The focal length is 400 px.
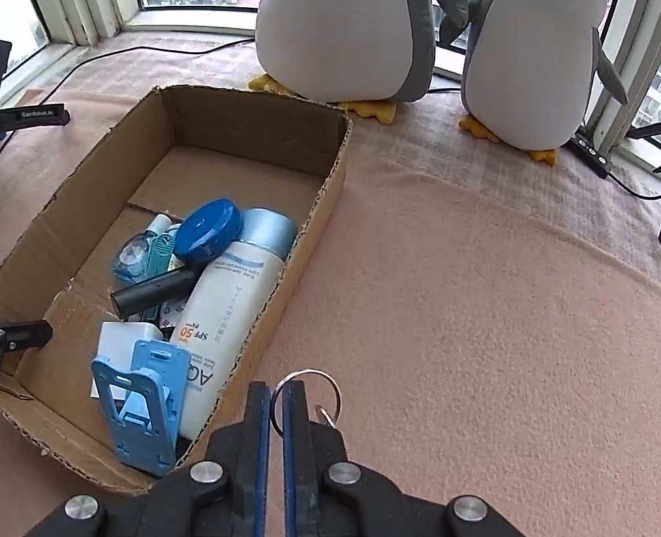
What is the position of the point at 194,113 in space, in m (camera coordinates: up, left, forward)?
(0.131, 0.109, 0.305)

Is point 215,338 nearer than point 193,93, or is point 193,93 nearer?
point 215,338

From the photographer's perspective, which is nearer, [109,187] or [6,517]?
[6,517]

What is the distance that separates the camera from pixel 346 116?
0.859 feet

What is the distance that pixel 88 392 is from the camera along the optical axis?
212 mm

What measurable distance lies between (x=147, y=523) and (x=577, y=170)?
442mm

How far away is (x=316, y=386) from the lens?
23.0 centimetres

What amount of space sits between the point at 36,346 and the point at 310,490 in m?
0.251

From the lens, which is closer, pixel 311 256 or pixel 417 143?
pixel 311 256

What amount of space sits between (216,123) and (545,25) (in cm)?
28.8

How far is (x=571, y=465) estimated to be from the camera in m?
0.204

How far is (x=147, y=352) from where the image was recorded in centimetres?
19.2

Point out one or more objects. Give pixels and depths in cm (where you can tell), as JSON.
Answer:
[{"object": "open cardboard box", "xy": [246, 111], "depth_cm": 29.0}, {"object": "blue phone stand", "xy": [143, 398]}, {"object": "sunscreen bottle", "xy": [227, 306], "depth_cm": 21.5}, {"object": "key ring", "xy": [314, 390]}]

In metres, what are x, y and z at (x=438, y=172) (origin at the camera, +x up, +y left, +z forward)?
(0.082, -0.095, 0.333)

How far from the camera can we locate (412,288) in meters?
0.268

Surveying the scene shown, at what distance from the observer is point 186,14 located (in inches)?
19.06

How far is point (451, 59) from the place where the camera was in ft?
1.358

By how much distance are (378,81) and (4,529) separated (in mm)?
466
